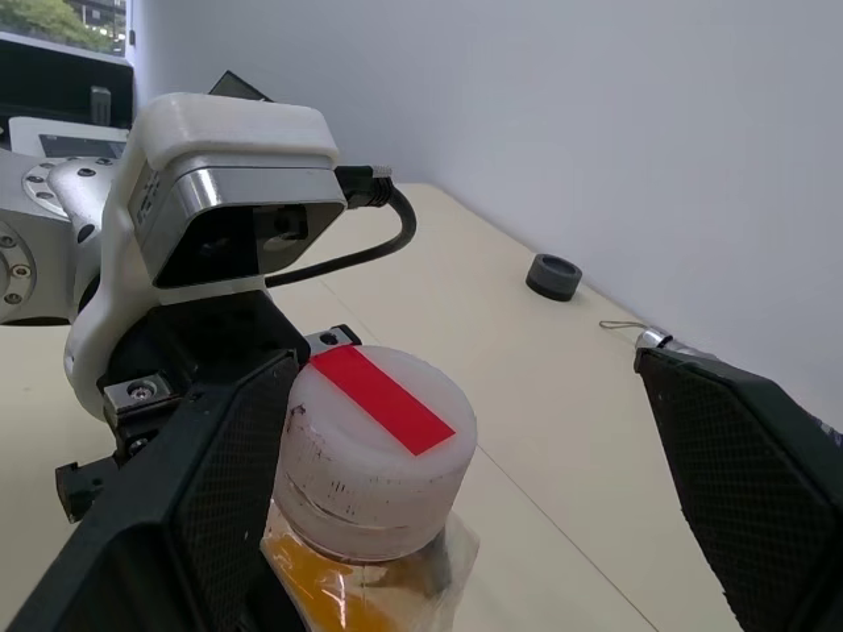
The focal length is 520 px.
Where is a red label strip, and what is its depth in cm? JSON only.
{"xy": [405, 418], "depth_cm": 11.1}
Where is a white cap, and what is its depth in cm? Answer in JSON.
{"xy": [361, 499], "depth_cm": 10.1}
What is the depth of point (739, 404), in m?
0.072
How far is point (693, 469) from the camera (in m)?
0.082
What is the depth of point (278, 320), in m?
0.157
